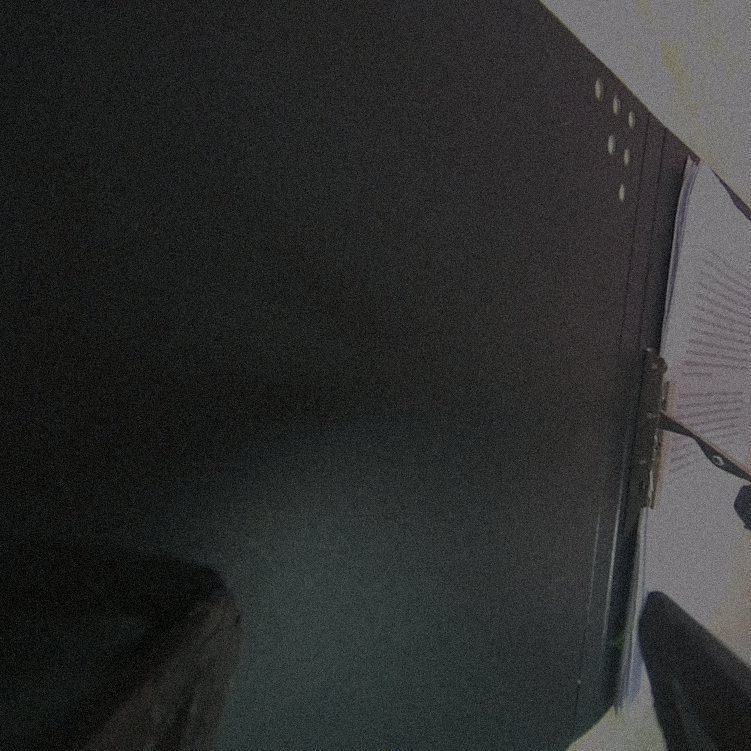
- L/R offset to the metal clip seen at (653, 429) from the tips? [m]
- Right 0.125 metres.
